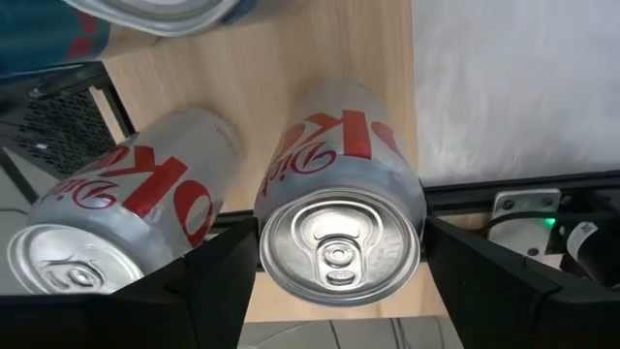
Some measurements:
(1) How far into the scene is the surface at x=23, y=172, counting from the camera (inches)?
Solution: The camera is 52.9 in from the surface at x=23, y=172.
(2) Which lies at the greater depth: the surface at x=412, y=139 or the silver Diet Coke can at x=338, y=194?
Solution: The surface at x=412, y=139 is further away.
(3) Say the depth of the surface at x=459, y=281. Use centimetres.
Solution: 8.4 cm.
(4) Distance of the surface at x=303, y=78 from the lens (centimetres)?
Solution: About 18.5 cm.
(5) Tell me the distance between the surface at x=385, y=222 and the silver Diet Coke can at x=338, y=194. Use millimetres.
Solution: It comes to 18 mm.
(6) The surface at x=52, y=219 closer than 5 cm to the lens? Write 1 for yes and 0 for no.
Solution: 0
